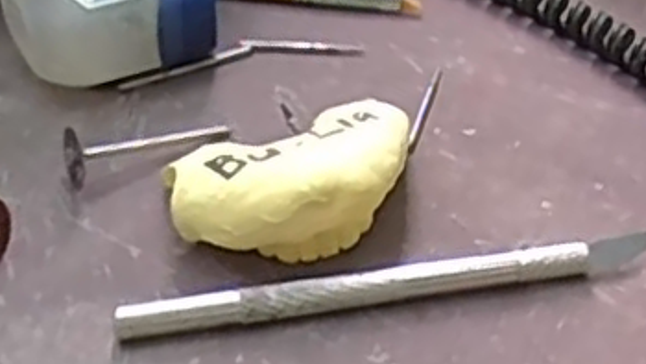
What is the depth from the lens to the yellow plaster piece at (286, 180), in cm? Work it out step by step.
Edge pixels: (173, 226), (409, 155)
Actual size across the view ≈ 6.4 cm
Size in pixels = √((409 − 173)² + (226 − 155)²) = 246 px
Focal length ≈ 1070 px
Distance = focal length × actual size ÷ size in pixels = 1070 × 6.4 ÷ 246 = 27.8 cm
